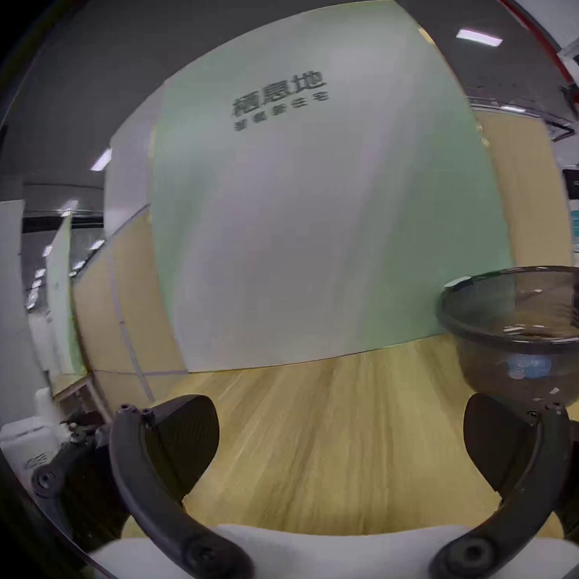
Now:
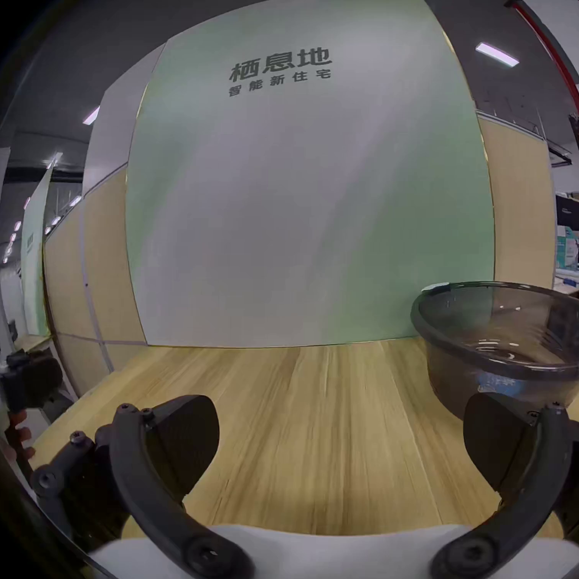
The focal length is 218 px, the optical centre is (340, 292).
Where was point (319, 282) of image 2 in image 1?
[345, 294]
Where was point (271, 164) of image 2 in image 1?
[283, 190]
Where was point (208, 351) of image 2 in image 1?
[248, 372]
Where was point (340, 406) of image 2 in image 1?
[379, 408]
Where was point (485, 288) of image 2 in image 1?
[506, 276]
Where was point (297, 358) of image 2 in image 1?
[335, 368]
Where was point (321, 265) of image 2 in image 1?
[346, 278]
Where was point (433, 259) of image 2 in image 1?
[451, 256]
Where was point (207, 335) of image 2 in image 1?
[245, 357]
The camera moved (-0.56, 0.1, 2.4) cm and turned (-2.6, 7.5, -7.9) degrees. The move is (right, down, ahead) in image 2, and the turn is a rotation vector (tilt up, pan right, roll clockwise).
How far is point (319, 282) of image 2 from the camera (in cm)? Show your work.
Same point in image 1: (345, 294)
Lens distortion: small
With the camera's turn undone = (345, 294) rotated by (2.6, -7.5, 7.9) degrees = (317, 283)
Shift in x = 317 - 319 = -2 px, too small to triangulate
Depth: about 52.2 cm
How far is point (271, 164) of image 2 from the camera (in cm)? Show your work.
Same point in image 1: (283, 190)
Lens distortion: too large to triangulate
Depth: about 45.7 cm
